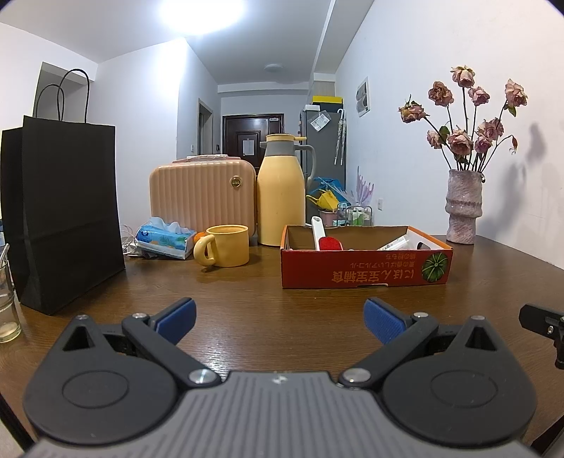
Judging by depth only, is the tissue pack at (x=166, y=240) nearer to the viewer than the brown wooden table at (x=268, y=314)? -> no
Judging by depth only, is the peach case at (x=203, y=196) nearer to the viewer than the white-handled red scoop at (x=326, y=240)? -> no
Judging by depth only, is the yellow mug at (x=226, y=246) nearer to the viewer than the yellow thermos jug at (x=281, y=197)? -> yes
Judging by depth only, is the black paper bag at (x=60, y=211) nearer to the viewer than the surface at (x=422, y=173)? -> yes
Judging by depth only, is the surface at (x=218, y=23) nearer to the viewer than the low red cardboard box at (x=363, y=270)? -> no
